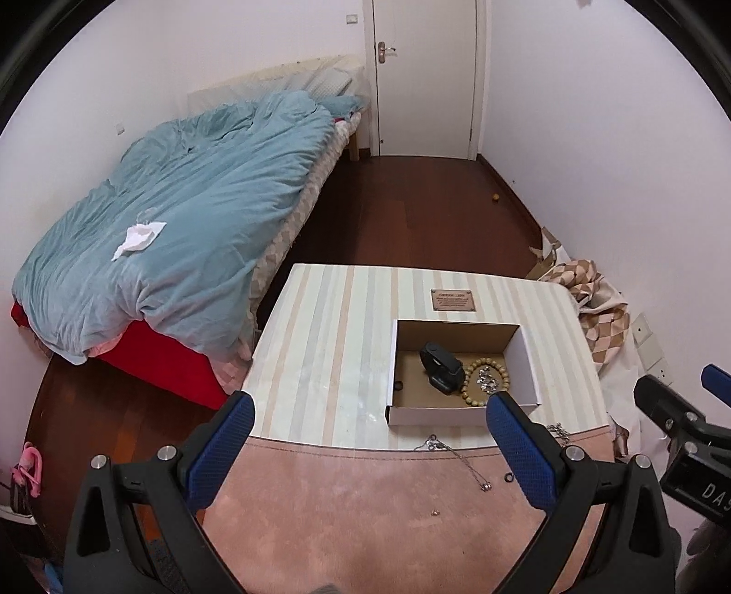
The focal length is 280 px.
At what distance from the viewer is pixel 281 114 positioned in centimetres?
117.7

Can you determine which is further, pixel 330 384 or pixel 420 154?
pixel 420 154

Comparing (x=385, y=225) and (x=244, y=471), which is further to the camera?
(x=385, y=225)

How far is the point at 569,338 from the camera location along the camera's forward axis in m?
0.401

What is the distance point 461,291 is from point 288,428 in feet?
1.195

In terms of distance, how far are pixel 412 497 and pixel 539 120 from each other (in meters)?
1.709

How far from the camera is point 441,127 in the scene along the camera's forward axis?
201.7cm

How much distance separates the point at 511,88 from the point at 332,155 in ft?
4.395

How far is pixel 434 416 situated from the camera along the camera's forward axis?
295 millimetres

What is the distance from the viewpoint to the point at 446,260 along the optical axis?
1.250 meters

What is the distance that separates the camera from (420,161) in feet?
7.040

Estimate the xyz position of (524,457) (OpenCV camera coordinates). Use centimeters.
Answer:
(5.2, 5.2, 7.1)

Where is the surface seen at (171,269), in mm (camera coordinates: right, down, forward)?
(-306, -46, 368)

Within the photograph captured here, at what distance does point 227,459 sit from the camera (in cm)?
7.8

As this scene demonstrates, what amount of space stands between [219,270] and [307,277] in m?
0.174

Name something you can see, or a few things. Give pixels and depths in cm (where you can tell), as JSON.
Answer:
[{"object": "wooden bead bracelet", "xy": [473, 399]}, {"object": "open cardboard box", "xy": [523, 362], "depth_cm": 31.9}, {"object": "blue duvet", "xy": [183, 228], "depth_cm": 41.5}, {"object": "thin necklace", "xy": [459, 461]}, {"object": "black watch", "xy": [443, 367], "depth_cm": 33.6}]

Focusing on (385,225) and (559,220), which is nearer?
(559,220)

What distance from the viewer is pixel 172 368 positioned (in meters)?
0.520
